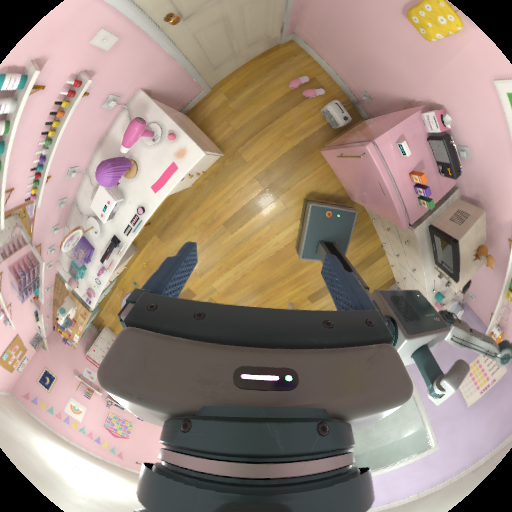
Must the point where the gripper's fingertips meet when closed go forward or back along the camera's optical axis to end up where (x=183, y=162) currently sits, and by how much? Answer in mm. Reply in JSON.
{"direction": "forward", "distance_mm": 695}

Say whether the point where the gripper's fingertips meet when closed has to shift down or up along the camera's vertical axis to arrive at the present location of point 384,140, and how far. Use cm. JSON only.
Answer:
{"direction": "up", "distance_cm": 56.9}

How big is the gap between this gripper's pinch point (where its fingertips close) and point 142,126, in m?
0.866

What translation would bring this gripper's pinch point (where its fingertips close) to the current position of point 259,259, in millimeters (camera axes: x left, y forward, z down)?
(-32, 1809, 34)

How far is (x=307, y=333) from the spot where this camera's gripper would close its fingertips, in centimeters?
10.3

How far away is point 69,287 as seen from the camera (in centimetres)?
120.3

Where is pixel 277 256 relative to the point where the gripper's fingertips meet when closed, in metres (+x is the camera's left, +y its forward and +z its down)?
(-0.214, 1.787, 0.003)

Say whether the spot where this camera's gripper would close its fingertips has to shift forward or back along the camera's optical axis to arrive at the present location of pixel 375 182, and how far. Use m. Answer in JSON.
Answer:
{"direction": "forward", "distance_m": 0.726}

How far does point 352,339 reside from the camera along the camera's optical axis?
0.205ft

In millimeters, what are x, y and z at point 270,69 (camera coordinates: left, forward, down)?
(-125, 1107, -1612)

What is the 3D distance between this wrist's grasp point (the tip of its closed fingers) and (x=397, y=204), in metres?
1.053

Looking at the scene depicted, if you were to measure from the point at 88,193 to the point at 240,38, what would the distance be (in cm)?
148.9

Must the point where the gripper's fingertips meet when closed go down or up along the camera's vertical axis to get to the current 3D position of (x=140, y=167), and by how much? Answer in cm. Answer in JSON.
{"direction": "up", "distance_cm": 49.4}

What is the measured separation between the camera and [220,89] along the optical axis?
1.211 m

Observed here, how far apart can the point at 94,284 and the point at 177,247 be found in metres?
0.954

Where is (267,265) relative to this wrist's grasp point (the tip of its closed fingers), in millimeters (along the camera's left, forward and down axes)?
(-116, 1840, 97)

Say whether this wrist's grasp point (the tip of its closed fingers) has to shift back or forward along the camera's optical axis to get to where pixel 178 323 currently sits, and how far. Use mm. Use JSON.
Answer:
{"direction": "back", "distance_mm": 100}

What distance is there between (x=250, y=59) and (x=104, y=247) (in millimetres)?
1950

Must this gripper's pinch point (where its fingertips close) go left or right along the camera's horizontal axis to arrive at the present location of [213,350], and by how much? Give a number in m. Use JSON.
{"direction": "left", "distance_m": 0.018}

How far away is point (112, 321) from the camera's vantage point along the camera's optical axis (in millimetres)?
2656
